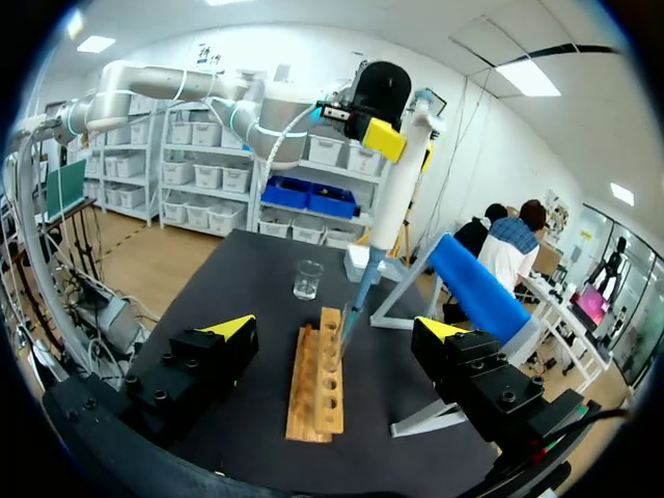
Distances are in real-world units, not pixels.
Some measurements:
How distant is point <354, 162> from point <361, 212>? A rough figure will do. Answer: 0.5 metres
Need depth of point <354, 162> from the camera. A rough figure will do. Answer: 1.8 metres
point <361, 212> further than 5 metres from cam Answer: no
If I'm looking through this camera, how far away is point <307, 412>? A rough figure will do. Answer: 0.3 metres
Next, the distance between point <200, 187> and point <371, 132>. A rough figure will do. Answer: 2.2 metres
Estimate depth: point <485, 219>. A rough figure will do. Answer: 1.4 metres
